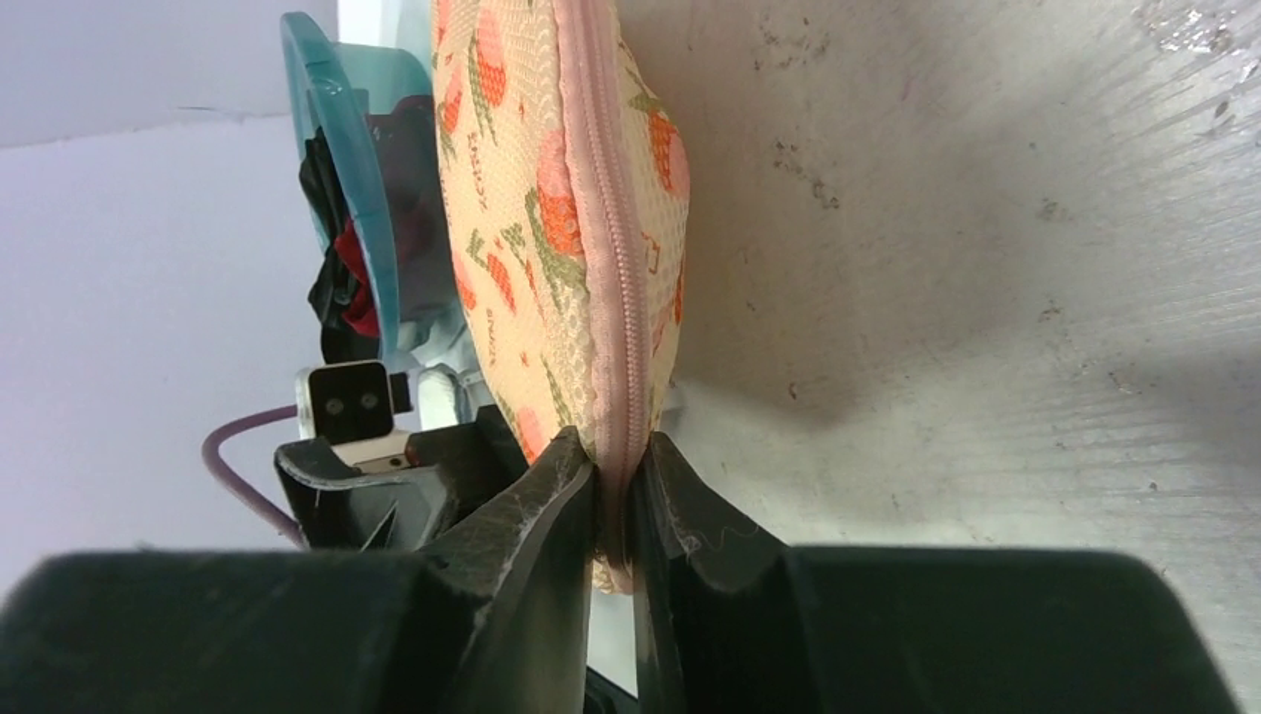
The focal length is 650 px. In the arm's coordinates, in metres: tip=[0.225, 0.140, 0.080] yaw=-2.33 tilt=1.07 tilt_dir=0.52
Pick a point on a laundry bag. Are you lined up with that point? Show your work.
Laundry bag: pixel (562, 159)
Going straight down, the gripper lands at: (849, 343)
Error right in the image ≈ -0.013 m
Error up in the image ≈ 0.061 m
Image right, in the arm's axes = (cos(yaw), sin(yaw)) = (cos(-2.33), sin(-2.33)) = (-0.688, -0.725)
Image up, in the arm's axes = (-sin(yaw), cos(yaw)) = (0.725, -0.688)
Move = error right * image right + error up * image up = -0.013 * (-0.688, -0.725) + 0.061 * (0.725, -0.688) = (0.053, -0.033) m
New position = tip + move = (0.225, 0.140) + (0.053, -0.033) = (0.278, 0.107) m
Length of the move = sqrt(0.053^2 + (-0.033)^2) = 0.062 m
Lined up (within 0.02 m)? 0.062 >= 0.02, so no
